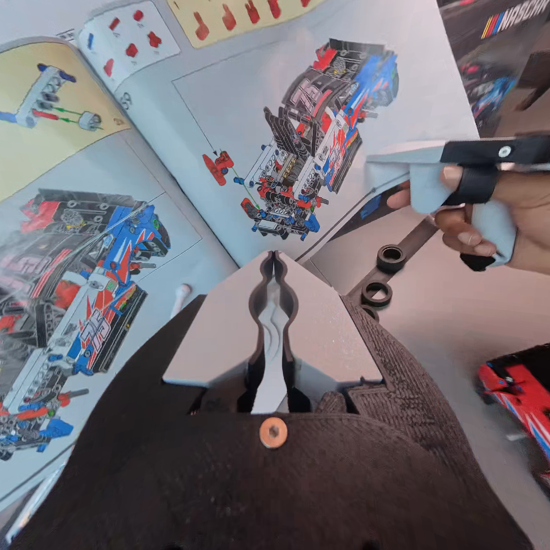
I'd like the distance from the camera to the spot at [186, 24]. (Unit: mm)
Around 145 mm.
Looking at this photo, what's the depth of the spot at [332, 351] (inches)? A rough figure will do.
It's 3 in away.
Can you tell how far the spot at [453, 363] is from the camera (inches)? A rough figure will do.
Roughly 11 in from the viewpoint.
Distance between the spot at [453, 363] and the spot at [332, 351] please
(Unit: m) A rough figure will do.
Straight line: 0.30 m.
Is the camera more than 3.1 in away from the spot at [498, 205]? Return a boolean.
true
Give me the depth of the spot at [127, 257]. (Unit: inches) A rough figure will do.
The camera is 6 in from the spot at [127, 257].
